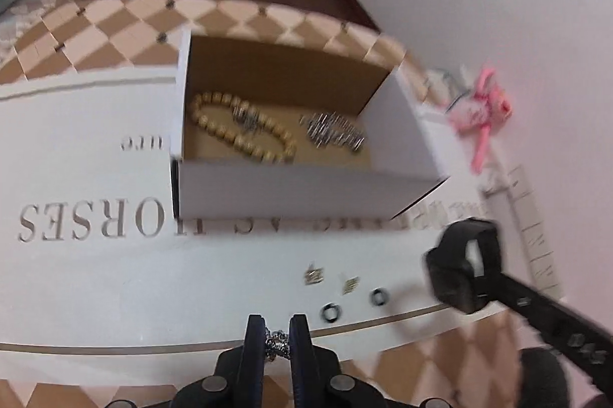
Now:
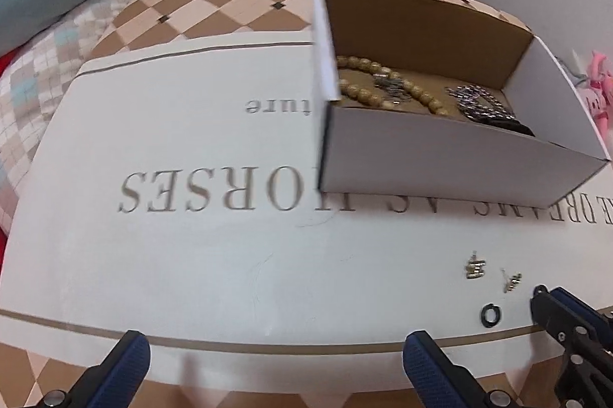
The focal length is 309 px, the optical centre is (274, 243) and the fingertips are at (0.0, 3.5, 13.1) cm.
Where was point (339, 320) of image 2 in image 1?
[195, 325]
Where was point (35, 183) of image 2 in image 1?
out of view
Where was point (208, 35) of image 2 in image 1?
[95, 69]
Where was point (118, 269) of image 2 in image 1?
[21, 292]
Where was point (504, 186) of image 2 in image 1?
[341, 207]
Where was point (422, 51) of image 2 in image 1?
[280, 87]
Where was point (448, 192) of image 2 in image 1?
[291, 214]
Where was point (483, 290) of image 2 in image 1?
[322, 293]
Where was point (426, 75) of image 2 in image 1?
[285, 107]
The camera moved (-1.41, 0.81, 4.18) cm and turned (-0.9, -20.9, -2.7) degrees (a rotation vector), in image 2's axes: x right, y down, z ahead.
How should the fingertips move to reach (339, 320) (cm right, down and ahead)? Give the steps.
In image 1: (195, 325)
Lens distortion: too large to triangulate
Depth by eye ≈ 14.8 cm
Right of the camera ≈ 3.2 cm
Down from the camera ≈ 3.9 cm
Offset = (right, down, depth) − fingertips = (3.2, 3.9, 14.8) − (0.0, 3.5, 13.1) = (3.2, 0.4, 1.7) cm
Between the fingers? no
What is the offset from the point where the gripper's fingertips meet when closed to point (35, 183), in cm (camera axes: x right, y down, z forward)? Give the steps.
In image 1: out of view, so can't triangulate
Depth by eye ≈ 19.0 cm
Right of the camera ≈ -19.3 cm
Down from the camera ≈ -4.8 cm
Offset = (right, down, depth) − fingertips = (-19.3, -4.8, 19.0) − (0.0, 3.5, 13.1) = (-19.3, -8.3, 5.9) cm
Between the fingers? no
